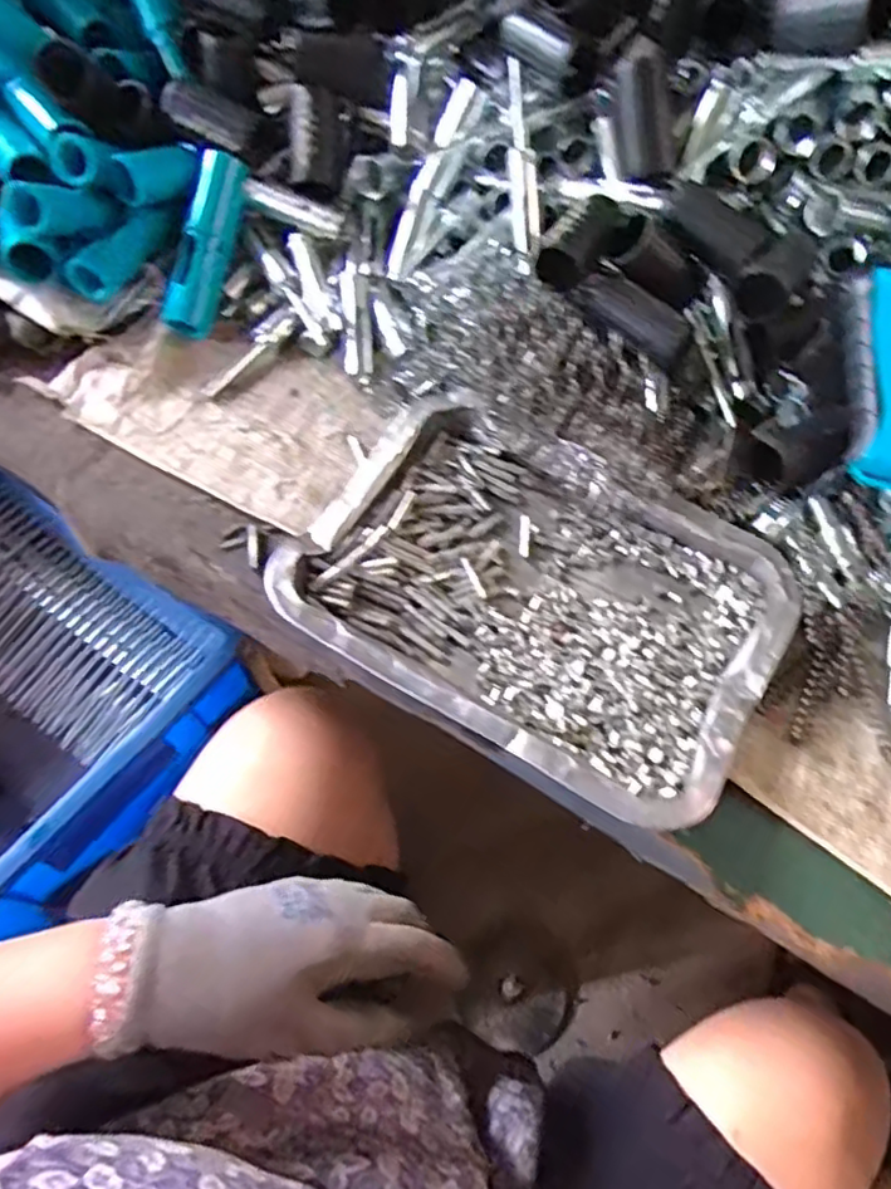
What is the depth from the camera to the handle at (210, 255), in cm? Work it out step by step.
Edges: (230, 153), (182, 335)
Real size across the view ≈ 12.1 cm
Apparent size = √((230 − 182)² + (335 − 153)²) = 188 px
Focal length ≈ 750 px
Depth = focal length × real size / apparent size = 750 × 12.1 / 188 = 48.3 cm
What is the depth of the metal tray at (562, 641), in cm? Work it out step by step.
Edges: (272, 547), (728, 779)
Real size across the view ≈ 27.4 cm
Apparent size = √((728 − 272)² + (779 − 547)²) = 512 px
Depth = focal length × real size / apparent size = 750 × 27.4 / 512 = 40.1 cm
